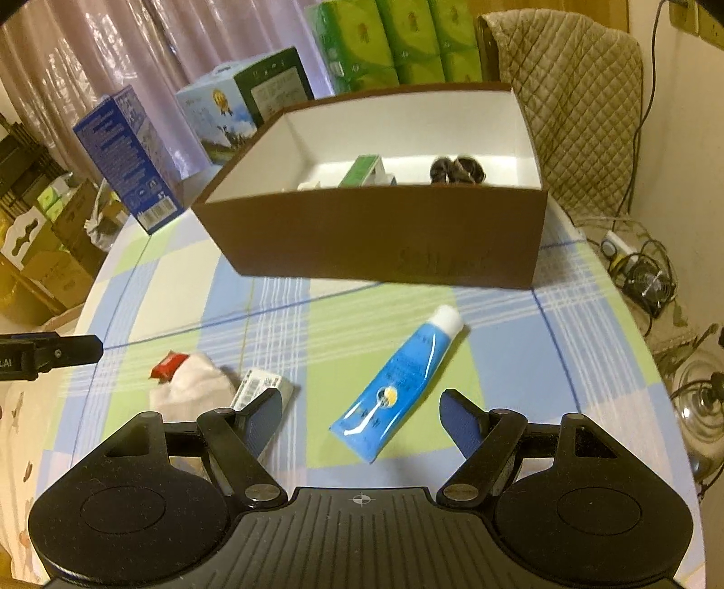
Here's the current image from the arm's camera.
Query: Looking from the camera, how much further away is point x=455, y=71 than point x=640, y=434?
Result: 251 millimeters.
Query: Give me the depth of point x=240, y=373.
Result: 326 millimeters.
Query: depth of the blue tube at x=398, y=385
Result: 264 millimeters.
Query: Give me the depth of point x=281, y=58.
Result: 405 millimeters.
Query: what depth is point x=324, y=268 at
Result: 351 millimeters.
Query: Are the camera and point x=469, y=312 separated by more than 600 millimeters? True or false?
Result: False.
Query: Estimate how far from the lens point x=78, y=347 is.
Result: 157 millimeters.
